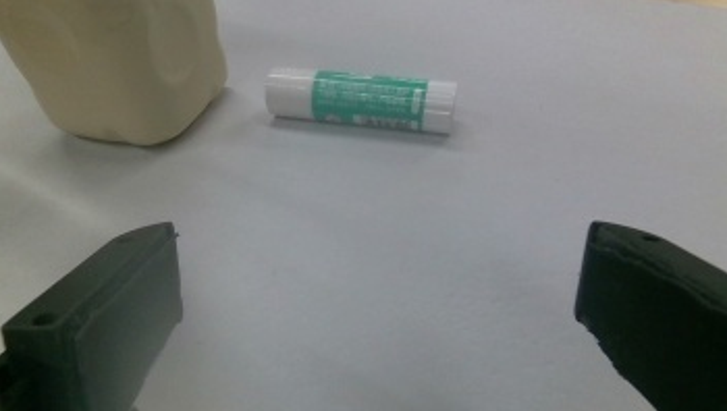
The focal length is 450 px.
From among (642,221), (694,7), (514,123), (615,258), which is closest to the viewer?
(615,258)

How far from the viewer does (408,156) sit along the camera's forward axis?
22.1 centimetres

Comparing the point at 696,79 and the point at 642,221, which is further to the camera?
the point at 696,79

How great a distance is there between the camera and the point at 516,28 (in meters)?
0.319

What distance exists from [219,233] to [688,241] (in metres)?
0.186

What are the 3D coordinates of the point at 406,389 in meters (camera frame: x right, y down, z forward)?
(0.013, 0.056, 0.139)

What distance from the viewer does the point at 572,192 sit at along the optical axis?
0.662 ft

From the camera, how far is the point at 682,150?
0.724ft

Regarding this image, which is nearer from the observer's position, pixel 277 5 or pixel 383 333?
pixel 383 333

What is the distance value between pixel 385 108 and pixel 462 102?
0.055m

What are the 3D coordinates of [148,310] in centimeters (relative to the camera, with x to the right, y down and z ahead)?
(-3.7, 1.8, 7.6)

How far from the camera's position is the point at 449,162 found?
217 millimetres

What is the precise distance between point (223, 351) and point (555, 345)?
10.9 centimetres

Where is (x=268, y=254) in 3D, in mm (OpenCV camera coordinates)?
(-38, 19, 177)

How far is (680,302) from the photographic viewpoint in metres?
0.071

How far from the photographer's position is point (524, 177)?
0.685ft

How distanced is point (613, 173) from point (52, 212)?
0.833 feet

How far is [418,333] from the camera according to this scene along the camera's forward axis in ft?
0.500

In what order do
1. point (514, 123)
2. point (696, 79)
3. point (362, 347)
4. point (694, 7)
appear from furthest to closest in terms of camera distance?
1. point (694, 7)
2. point (696, 79)
3. point (514, 123)
4. point (362, 347)

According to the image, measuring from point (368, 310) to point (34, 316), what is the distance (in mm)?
114

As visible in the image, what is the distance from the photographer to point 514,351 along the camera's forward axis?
0.148 meters

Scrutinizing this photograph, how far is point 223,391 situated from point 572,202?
0.514ft

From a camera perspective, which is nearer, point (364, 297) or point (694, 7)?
point (364, 297)
